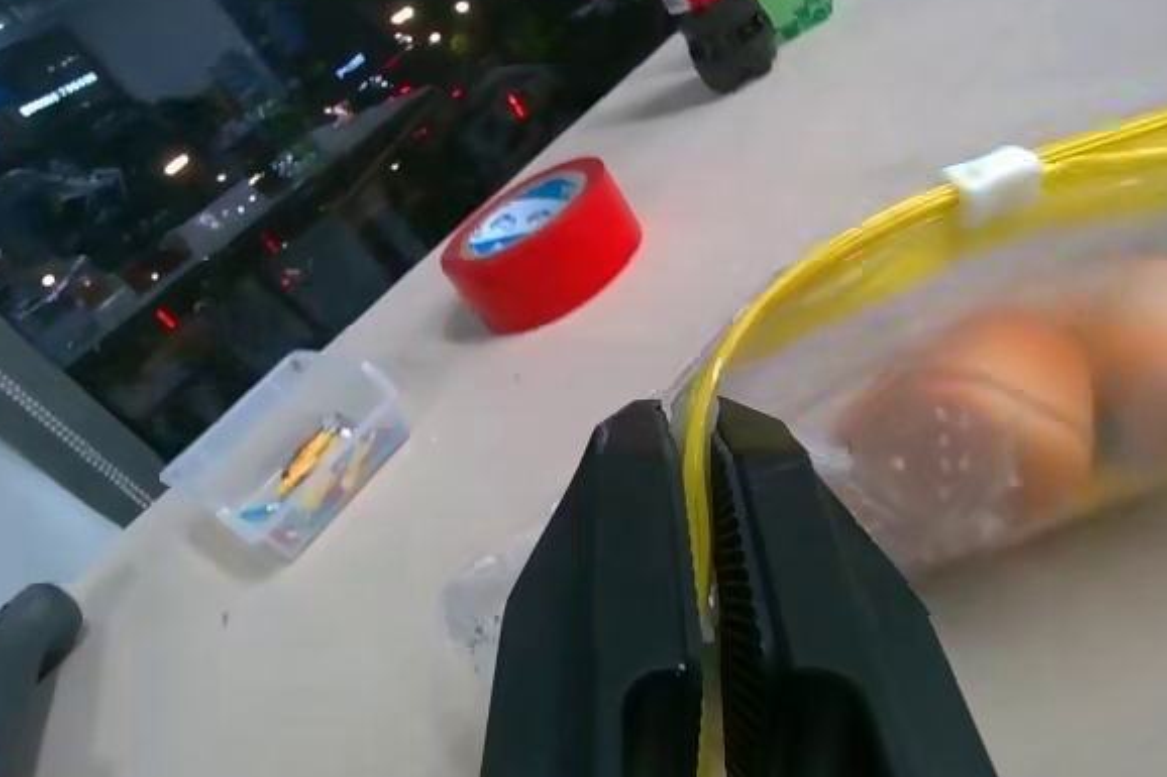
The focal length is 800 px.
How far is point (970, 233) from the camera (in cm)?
12.8
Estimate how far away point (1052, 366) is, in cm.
15.0
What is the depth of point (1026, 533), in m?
0.184
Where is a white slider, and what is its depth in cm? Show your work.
Position in the image: (994, 180)
Edges: (959, 199), (1040, 166)
Size in pixels = sqrt((1040 - 959)**2 + (199 - 166)**2) = 87 px
Real size ~ 1.3 cm
Depth = focal length * real size / size in pixels = 800 * 1.3 / 87 = 12.0 cm
